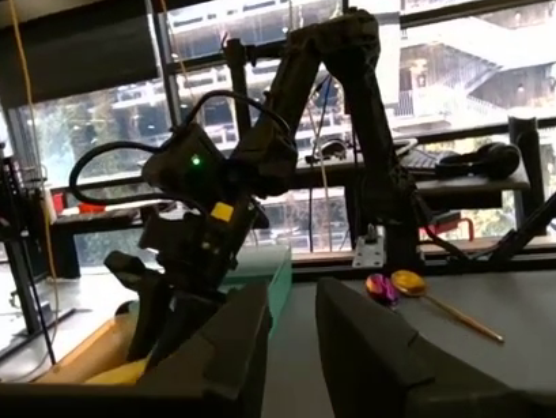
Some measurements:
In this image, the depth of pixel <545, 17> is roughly 305 cm.
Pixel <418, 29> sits 316 cm from the camera.
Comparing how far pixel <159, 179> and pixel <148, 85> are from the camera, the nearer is pixel <159, 179>.
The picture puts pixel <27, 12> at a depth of 328 cm.
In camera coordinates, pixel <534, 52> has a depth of 309 cm.
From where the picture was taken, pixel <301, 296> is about 70 cm away.
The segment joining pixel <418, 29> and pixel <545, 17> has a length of 81 cm.
